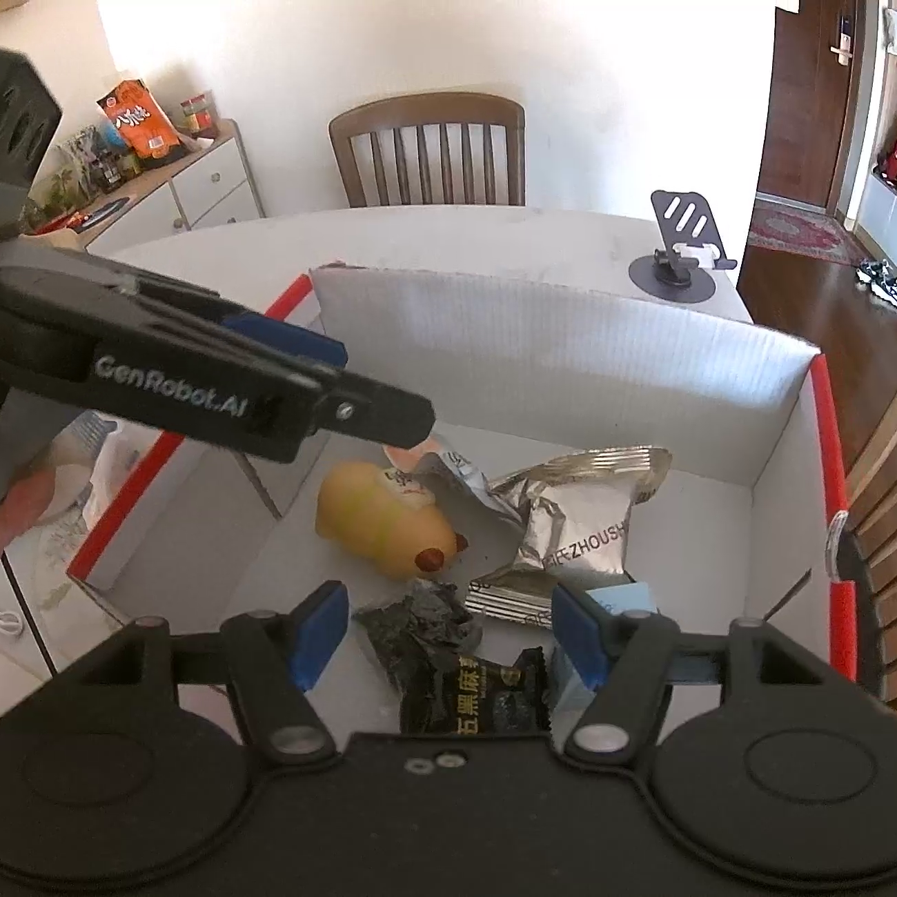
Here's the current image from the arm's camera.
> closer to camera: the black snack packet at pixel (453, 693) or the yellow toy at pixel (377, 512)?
the black snack packet
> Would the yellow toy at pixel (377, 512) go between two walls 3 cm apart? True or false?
false
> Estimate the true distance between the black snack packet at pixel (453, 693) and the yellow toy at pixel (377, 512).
~9.3 cm
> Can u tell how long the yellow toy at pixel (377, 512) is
~7.7 cm
